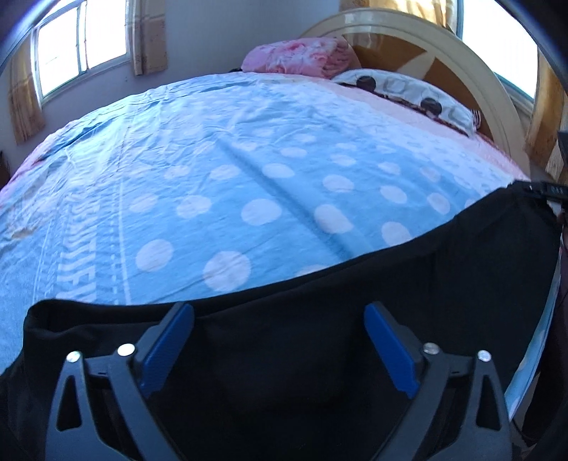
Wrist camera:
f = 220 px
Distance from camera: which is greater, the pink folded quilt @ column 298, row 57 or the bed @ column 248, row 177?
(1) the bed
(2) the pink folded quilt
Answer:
(2) the pink folded quilt
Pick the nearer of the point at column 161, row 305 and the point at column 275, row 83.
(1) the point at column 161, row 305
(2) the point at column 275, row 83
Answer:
(1) the point at column 161, row 305
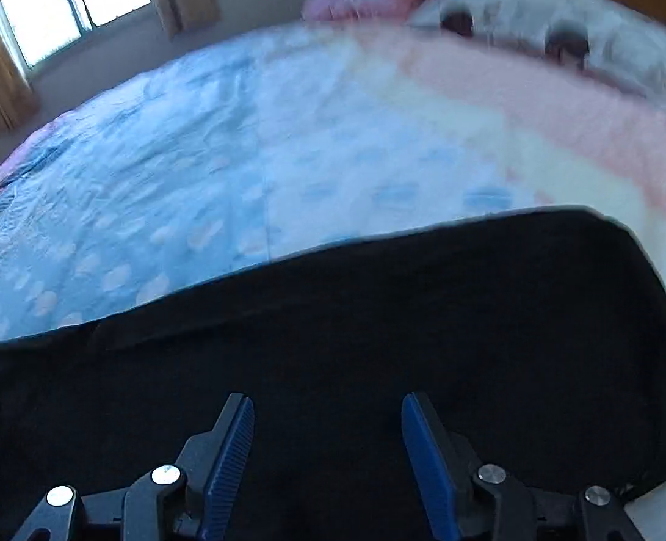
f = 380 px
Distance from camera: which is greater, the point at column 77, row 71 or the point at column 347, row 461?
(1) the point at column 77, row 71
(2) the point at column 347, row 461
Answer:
(1) the point at column 77, row 71
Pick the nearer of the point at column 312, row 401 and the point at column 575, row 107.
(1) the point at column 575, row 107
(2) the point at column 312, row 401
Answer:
(2) the point at column 312, row 401
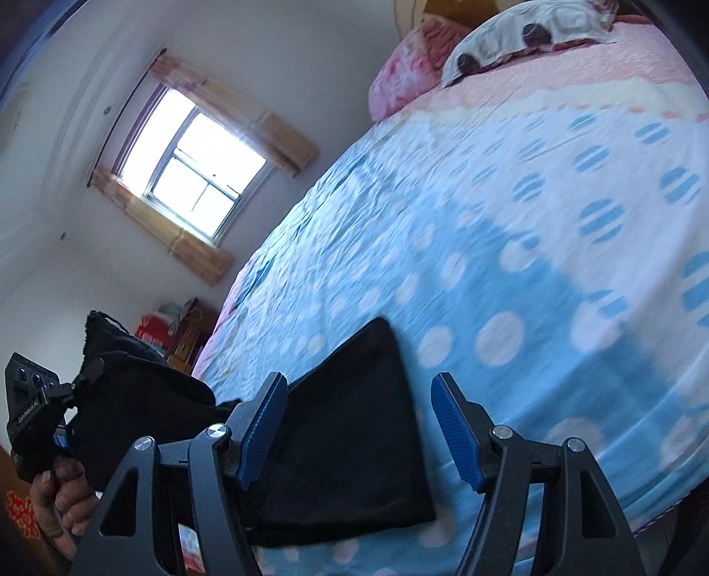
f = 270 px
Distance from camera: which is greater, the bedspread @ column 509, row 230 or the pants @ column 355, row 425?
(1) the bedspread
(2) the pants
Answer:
(2) the pants
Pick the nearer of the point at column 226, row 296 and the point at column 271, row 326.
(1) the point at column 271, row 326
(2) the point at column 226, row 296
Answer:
(1) the point at column 271, row 326
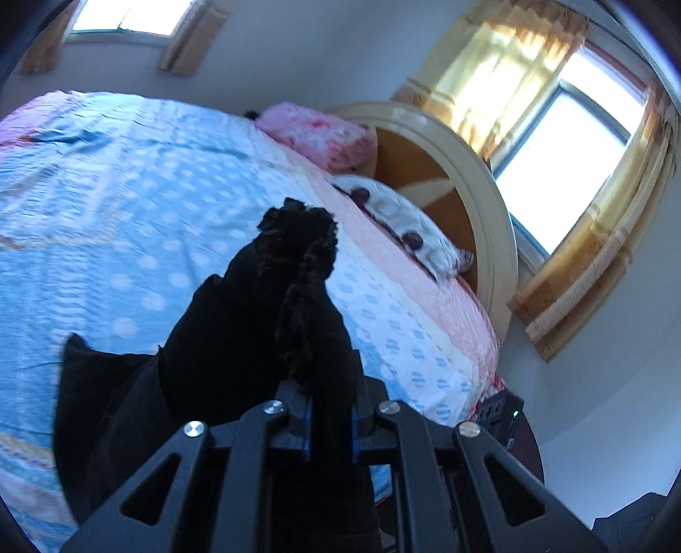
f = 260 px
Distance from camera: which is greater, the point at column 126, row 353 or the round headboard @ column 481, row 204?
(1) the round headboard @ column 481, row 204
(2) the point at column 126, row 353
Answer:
(1) the round headboard @ column 481, row 204
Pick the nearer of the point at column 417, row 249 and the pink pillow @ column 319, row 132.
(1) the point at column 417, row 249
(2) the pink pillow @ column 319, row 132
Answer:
(1) the point at column 417, row 249
